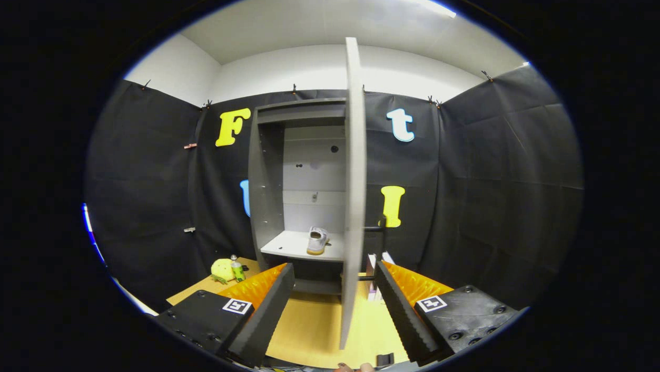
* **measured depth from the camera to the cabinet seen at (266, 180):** 669 mm
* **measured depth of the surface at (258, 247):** 574 mm
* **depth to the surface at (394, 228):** 1012 mm
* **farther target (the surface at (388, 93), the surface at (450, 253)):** the surface at (388, 93)
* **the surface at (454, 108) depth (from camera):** 792 mm
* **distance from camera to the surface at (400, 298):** 76 mm
